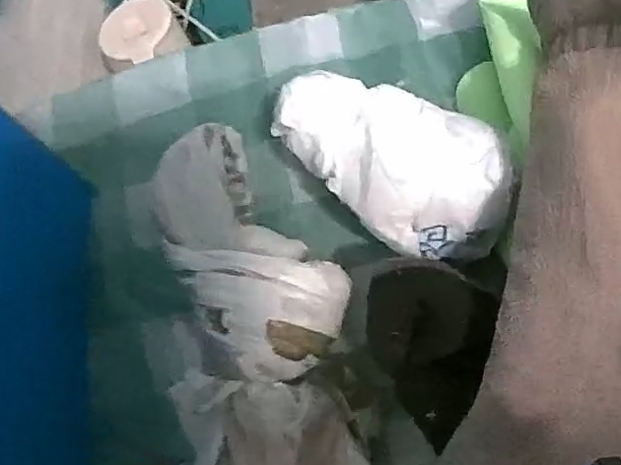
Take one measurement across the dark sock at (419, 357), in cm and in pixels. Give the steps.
Real size ≈ 4.8 cm
Opposite edges: (407, 414), (440, 263)
Apparent size = √((440 − 407)² + (414 − 263)²) = 155 px
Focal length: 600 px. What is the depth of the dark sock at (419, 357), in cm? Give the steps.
Depth = focal length × real size / apparent size = 600 × 4.8 / 155 = 18.6 cm
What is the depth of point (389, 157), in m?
0.187
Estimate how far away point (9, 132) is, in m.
0.174
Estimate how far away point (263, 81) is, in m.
0.238
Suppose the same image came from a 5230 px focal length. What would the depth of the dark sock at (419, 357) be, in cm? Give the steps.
Depth = focal length × real size / apparent size = 5230 × 4.8 / 155 = 162.0 cm
